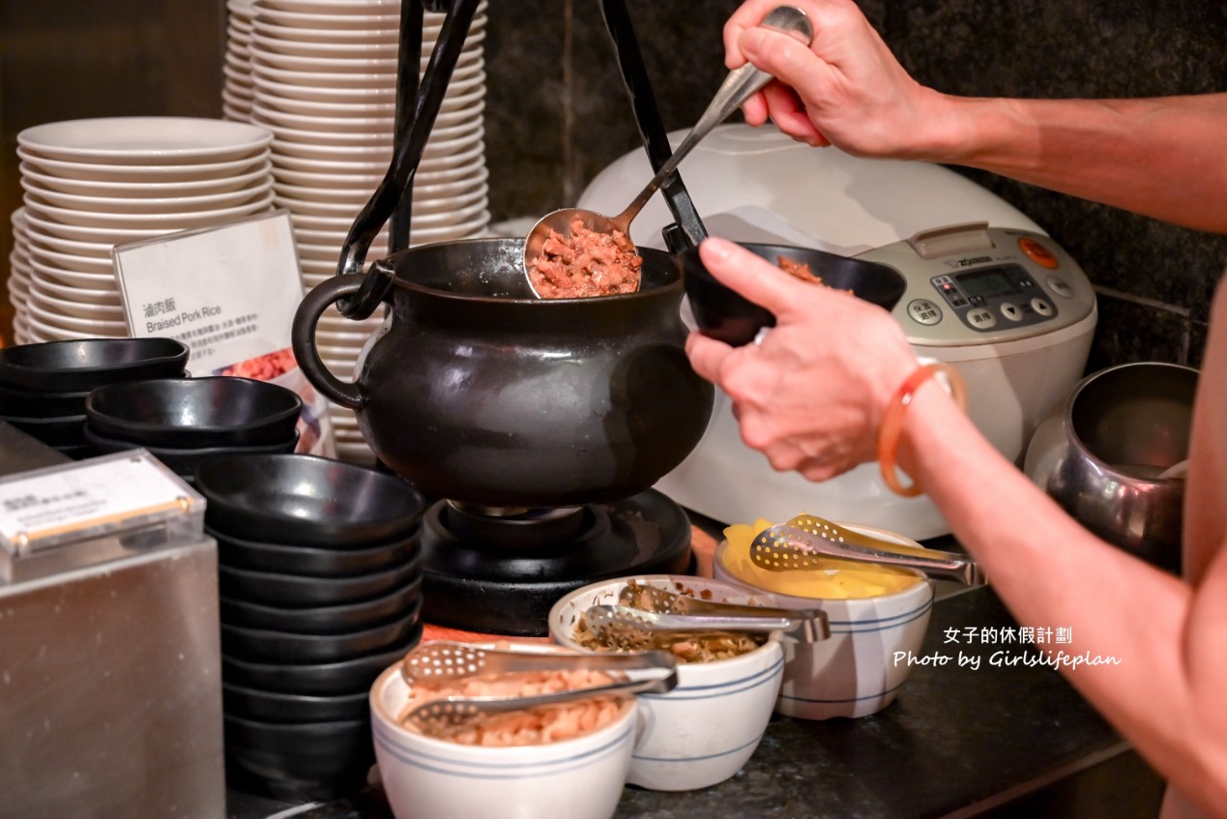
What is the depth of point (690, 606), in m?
1.005
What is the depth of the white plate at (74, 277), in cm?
140.5
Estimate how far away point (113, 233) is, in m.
1.387
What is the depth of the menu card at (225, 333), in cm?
138.1
